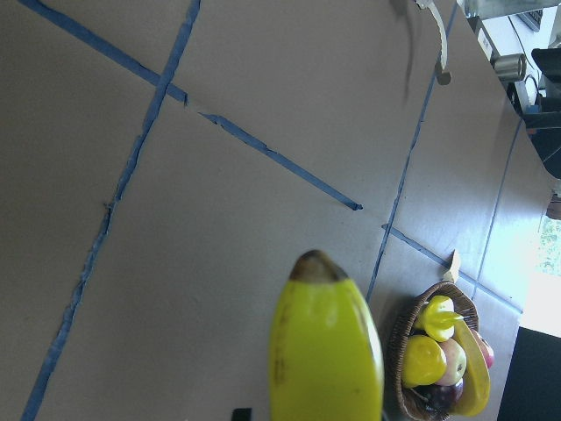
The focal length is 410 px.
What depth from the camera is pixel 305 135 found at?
462 millimetres

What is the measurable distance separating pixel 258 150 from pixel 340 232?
175 millimetres

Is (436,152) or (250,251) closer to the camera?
(250,251)

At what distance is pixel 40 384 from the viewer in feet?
0.982

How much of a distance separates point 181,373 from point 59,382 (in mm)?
108

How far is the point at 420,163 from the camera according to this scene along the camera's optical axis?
0.649 metres

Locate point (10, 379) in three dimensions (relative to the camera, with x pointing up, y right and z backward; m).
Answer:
(-0.117, -0.190, -0.285)

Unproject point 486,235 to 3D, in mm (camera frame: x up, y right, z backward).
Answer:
(-49, 446, -886)

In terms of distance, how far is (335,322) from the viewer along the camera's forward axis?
0.119 meters

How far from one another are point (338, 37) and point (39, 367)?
0.443 metres

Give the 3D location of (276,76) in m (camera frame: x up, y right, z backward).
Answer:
(0.141, -0.005, -0.422)

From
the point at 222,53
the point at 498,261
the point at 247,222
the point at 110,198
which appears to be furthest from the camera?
the point at 498,261

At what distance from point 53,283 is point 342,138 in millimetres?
352

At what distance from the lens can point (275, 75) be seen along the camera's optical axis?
0.421 meters

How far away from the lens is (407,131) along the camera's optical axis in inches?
24.04

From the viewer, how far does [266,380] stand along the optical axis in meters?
0.466

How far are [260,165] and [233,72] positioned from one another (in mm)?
94

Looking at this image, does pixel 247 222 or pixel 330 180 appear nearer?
pixel 247 222

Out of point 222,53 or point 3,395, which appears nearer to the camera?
point 3,395

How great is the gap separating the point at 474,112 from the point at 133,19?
2.168 feet

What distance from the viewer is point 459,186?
760 mm

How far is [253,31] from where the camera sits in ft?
1.299

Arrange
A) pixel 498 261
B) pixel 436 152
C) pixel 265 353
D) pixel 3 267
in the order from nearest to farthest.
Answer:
pixel 3 267 < pixel 265 353 < pixel 436 152 < pixel 498 261
